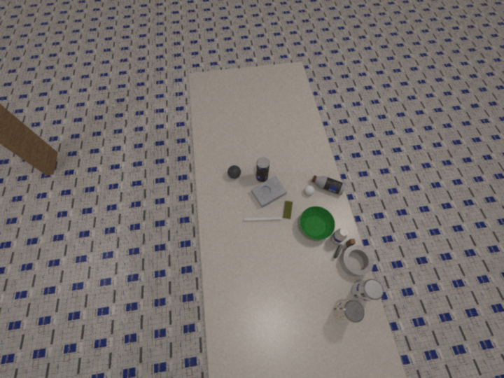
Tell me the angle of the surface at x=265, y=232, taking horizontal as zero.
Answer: 0 deg
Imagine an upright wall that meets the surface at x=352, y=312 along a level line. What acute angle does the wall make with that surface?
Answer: 90 deg
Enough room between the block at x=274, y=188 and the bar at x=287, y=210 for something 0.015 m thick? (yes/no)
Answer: yes
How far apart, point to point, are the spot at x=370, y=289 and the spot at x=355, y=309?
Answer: 0.085 m
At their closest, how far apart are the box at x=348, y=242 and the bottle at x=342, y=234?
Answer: 0.017 m
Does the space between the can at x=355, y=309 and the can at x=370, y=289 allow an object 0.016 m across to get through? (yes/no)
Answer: yes
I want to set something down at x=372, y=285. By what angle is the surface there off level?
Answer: 0 deg
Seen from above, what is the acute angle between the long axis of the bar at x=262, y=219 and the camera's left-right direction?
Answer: 2 deg
